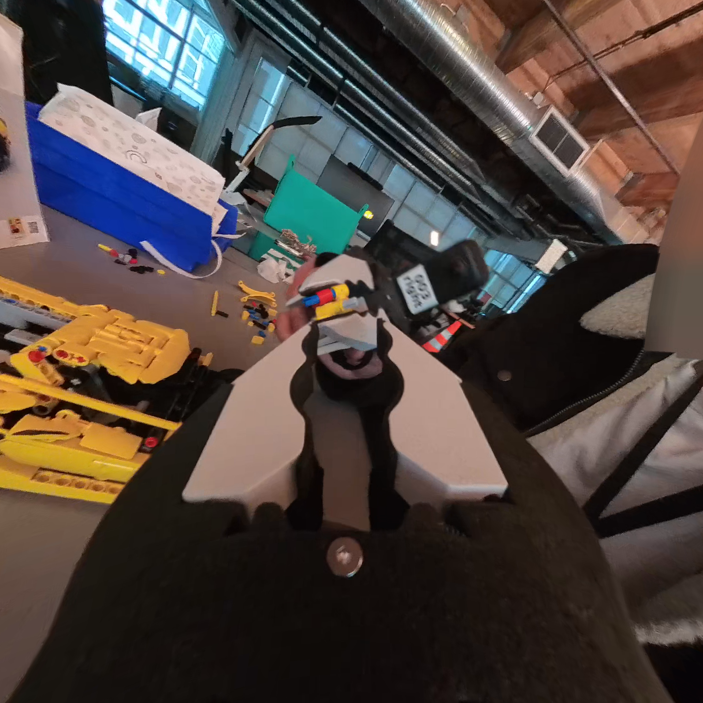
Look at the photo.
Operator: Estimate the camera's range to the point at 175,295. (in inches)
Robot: 15.9in
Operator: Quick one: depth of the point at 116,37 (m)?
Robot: 4.357m
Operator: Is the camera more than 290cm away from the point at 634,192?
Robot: yes
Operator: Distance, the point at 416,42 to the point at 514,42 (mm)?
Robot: 1144mm
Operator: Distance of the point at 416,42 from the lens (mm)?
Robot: 2816mm
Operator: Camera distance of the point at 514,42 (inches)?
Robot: 121.1in
